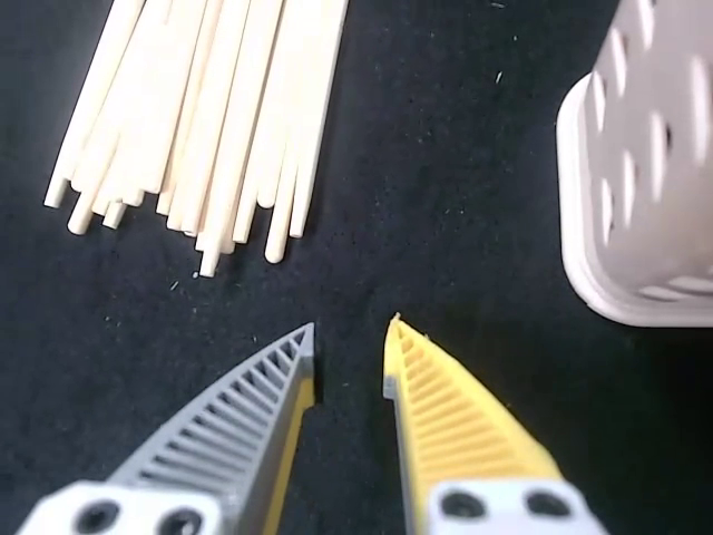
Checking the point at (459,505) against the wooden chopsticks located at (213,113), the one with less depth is the point at (459,505).
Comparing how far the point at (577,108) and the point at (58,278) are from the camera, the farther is the point at (58,278).
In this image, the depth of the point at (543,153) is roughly 5.8 inches.
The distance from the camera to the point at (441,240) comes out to 5.9 inches.
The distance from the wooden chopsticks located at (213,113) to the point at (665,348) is 5.9 inches.
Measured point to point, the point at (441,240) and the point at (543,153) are 1.5 inches apart.
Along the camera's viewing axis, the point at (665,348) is 5.2 inches out.
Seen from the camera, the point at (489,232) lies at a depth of 5.8 inches.
